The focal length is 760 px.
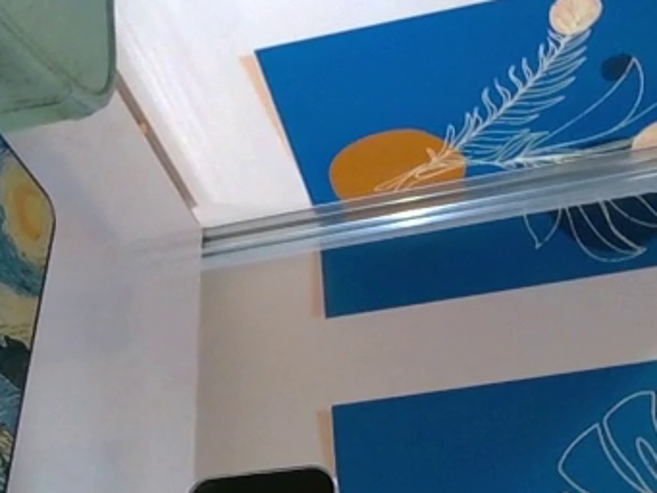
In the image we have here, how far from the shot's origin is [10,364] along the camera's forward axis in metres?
0.312

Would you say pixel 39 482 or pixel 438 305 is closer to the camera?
pixel 39 482

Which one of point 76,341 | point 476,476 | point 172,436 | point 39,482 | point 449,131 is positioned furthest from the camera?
point 449,131

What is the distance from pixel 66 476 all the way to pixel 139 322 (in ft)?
0.627

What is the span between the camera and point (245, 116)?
82.0 cm

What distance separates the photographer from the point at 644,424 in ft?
2.497

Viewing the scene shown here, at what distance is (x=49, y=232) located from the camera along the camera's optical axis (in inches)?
14.36

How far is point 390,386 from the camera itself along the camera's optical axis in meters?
0.834

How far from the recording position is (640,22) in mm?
750

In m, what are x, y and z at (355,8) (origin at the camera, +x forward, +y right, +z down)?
(0.715, 0.025, -0.222)

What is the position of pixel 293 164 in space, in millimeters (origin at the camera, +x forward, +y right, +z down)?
(886, -40, -94)

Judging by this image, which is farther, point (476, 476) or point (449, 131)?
point (449, 131)

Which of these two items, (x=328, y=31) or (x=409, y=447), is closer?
(x=328, y=31)

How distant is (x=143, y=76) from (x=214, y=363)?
33.6cm

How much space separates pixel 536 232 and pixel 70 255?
55.9cm

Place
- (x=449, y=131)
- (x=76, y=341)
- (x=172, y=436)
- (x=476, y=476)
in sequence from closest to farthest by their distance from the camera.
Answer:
(x=76, y=341), (x=172, y=436), (x=476, y=476), (x=449, y=131)

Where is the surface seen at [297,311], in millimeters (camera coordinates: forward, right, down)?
(911, -37, 78)

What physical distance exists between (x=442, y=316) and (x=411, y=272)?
2.78 inches

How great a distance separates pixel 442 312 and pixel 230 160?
30.0 centimetres

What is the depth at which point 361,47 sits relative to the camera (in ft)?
2.466

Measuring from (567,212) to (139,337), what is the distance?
0.531 meters

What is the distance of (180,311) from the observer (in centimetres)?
78.1

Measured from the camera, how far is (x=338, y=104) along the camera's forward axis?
2.666 ft
